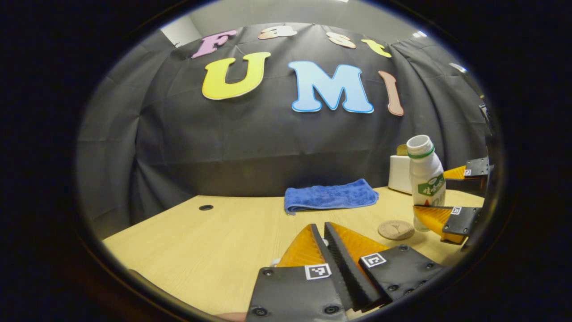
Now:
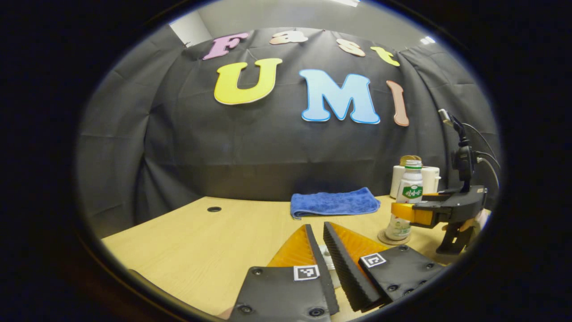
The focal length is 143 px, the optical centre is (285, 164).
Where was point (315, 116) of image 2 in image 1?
[305, 106]
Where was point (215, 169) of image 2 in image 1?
[206, 166]
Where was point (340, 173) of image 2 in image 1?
[335, 165]
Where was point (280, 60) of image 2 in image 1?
[269, 53]
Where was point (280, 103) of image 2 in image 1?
[270, 95]
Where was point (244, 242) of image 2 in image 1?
[235, 240]
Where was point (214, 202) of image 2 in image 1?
[206, 201]
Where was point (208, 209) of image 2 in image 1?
[200, 208]
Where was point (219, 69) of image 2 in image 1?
[207, 66]
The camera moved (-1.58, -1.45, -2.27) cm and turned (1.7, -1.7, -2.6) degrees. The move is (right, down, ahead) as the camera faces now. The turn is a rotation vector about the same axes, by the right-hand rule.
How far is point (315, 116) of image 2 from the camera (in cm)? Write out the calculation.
Match in image 1: (305, 106)
Lens distortion: too large to triangulate
Depth: about 58.7 cm
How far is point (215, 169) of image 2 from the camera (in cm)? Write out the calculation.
Match in image 1: (206, 166)
Lens distortion: too large to triangulate
Depth: about 61.6 cm
